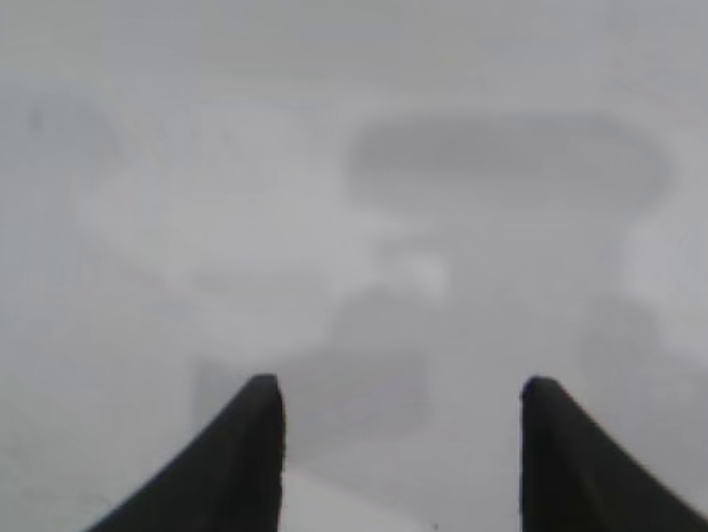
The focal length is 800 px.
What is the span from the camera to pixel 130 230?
8.89 inches

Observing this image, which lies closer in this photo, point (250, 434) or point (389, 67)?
point (250, 434)

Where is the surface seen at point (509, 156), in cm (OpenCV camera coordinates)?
(4.0, -2.8, 20.4)

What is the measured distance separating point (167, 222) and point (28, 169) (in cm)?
4.2

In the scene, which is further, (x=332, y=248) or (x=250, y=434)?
(x=332, y=248)

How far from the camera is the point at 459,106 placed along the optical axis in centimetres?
20.6

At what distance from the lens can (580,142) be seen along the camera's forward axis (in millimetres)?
202

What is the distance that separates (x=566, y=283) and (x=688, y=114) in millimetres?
53

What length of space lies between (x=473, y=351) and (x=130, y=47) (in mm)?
124

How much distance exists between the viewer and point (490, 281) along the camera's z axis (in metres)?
0.21

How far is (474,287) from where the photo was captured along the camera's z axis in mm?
208

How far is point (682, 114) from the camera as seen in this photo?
0.20 metres

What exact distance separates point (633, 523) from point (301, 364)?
0.14 metres

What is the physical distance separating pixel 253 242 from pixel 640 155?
10.5cm

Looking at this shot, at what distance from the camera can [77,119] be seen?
22.5 cm

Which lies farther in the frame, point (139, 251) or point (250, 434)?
point (139, 251)

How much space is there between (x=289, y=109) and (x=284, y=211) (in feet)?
0.09

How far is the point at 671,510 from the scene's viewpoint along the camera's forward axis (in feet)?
0.28

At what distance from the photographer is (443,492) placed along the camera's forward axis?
21.1 cm

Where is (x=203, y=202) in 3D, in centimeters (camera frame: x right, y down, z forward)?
(-4.1, -1.8, 22.1)

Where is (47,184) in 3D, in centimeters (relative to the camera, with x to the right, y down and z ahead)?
(-8.5, -2.3, 22.9)
